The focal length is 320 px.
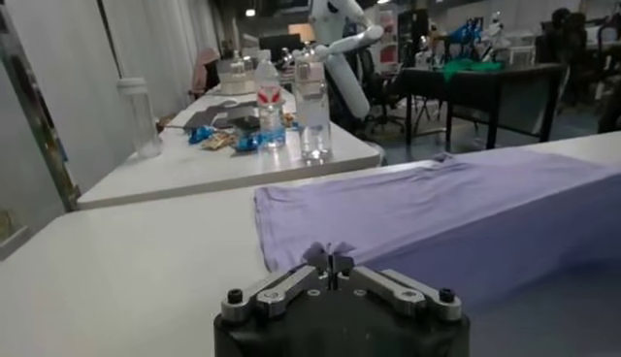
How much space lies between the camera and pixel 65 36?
6.321 ft

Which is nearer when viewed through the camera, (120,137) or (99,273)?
(99,273)

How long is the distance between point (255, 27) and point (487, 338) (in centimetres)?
745.1

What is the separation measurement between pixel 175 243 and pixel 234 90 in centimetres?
184.9

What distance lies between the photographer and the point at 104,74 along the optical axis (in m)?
2.36

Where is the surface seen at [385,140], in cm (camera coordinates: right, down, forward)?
(83.4, -48.4, 356.7)

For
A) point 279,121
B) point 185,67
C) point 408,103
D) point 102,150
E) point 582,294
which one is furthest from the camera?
point 185,67

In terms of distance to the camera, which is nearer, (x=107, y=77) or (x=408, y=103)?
(x=107, y=77)

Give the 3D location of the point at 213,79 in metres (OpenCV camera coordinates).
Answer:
(-1.360, -1.466, 4.476)

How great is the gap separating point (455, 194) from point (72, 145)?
213.9 centimetres

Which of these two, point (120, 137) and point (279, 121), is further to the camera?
point (120, 137)

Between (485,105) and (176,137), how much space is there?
6.746 feet

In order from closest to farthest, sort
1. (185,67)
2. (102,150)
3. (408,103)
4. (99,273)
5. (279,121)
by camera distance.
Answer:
(99,273), (279,121), (102,150), (408,103), (185,67)

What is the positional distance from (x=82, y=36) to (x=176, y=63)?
2.48 meters

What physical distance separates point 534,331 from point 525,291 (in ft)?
0.15

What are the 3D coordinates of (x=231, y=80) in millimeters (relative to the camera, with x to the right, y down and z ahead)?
(-514, -670, 2066)

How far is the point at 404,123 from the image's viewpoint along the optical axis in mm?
3861

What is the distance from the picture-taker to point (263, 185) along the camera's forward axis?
0.58 meters

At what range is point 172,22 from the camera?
14.982ft

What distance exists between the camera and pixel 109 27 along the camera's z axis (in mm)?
2540

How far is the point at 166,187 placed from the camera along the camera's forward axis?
1.996 feet

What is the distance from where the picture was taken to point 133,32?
3.04 metres

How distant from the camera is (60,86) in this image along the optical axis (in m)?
1.81
